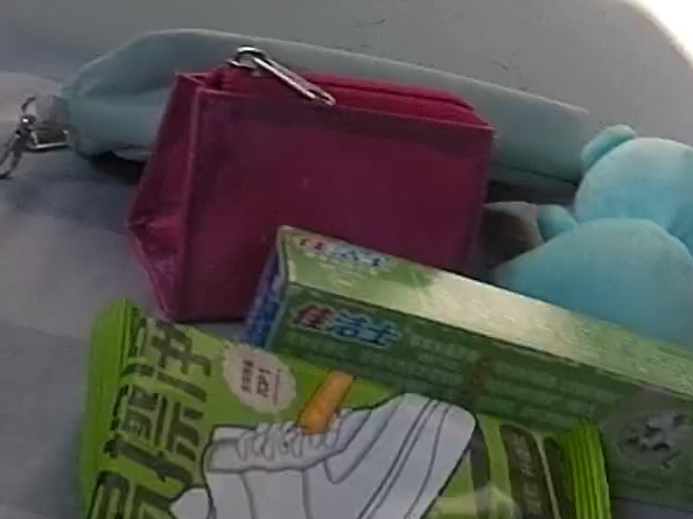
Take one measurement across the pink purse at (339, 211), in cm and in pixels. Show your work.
Physical size ≈ 10.3 cm
Edge pixels: (146, 168), (471, 242)
Apparent size = sqrt((471 - 146)^2 + (242 - 168)^2) = 333 px
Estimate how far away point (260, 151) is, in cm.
23.2
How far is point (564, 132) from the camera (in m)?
0.309
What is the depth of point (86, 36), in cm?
41.4
